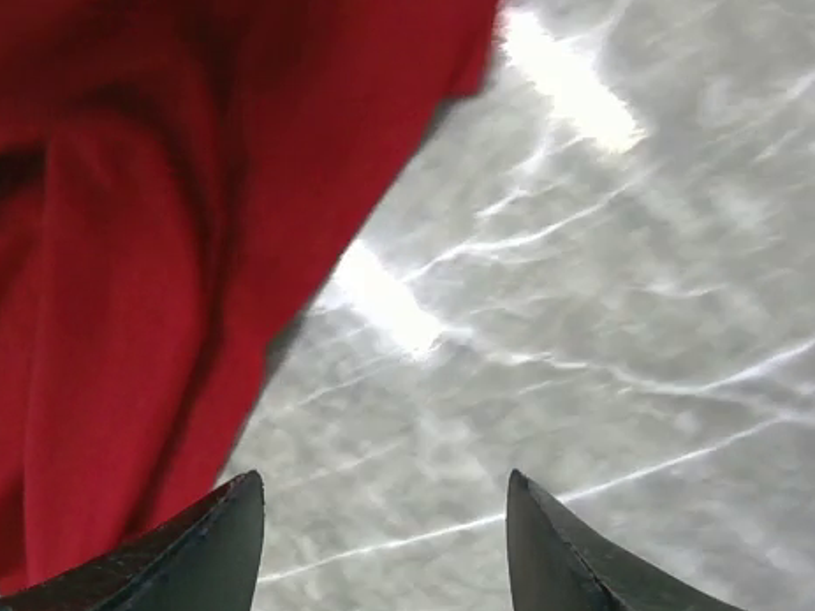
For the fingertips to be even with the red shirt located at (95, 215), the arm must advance 19.3cm.
